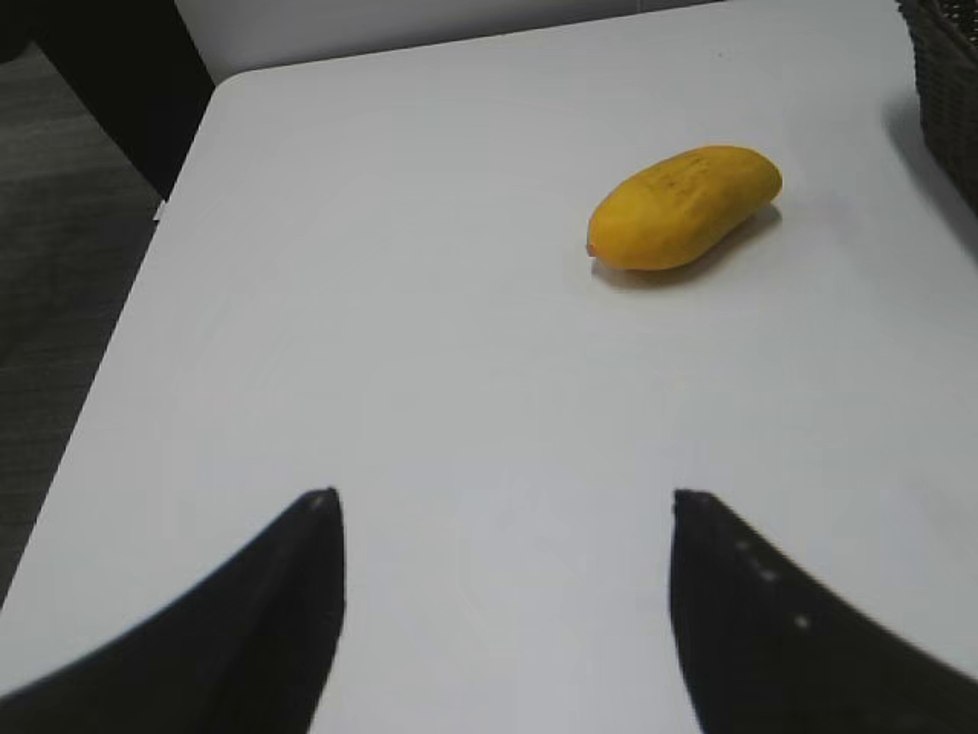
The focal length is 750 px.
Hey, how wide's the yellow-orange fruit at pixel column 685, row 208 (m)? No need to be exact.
0.06 m
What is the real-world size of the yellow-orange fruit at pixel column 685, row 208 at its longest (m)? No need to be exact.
0.12 m
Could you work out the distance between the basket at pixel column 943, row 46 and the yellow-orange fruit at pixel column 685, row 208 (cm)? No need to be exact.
15 cm
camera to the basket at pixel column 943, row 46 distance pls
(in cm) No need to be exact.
40 cm
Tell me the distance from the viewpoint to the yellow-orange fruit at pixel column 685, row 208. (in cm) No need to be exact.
41 cm
